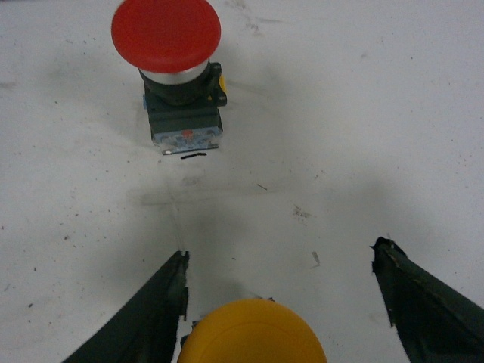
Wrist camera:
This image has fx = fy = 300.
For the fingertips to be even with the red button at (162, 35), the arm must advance 4 cm.
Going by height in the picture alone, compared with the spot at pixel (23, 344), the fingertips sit higher.
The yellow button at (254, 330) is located 3 cm from the end effector's fingertips.
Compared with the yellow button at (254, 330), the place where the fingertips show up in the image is higher.
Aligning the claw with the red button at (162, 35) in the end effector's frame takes 4 cm left and 6 cm up.
